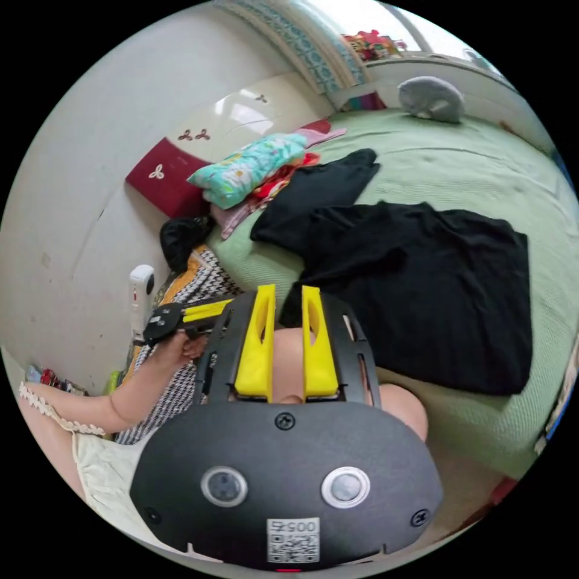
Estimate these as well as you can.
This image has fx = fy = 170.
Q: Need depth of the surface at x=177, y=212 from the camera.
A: It's 66.4 centimeters away.
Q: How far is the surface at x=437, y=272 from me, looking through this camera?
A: It's roughly 19.4 centimeters from the lens.
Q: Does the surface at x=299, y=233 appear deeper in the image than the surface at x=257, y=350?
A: Yep.
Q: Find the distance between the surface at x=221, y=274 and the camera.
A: It's 61.8 centimeters away.
